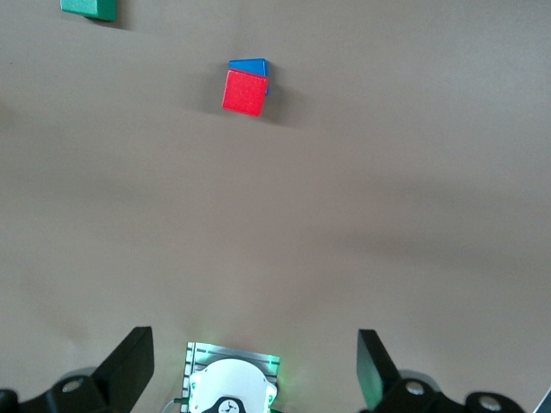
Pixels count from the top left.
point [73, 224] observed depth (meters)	0.631
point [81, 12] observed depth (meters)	0.460
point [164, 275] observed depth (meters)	0.661
